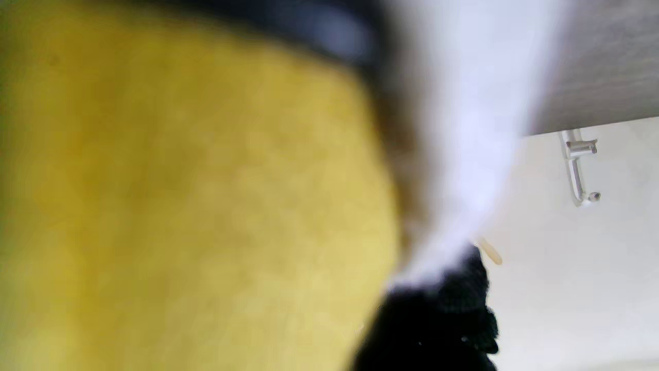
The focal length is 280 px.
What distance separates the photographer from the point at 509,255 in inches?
13.71

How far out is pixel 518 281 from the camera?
13.57 inches

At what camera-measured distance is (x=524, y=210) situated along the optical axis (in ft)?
1.153

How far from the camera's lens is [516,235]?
13.78 inches

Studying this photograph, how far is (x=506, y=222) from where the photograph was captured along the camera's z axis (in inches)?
13.86

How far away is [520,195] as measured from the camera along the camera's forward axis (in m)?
0.352
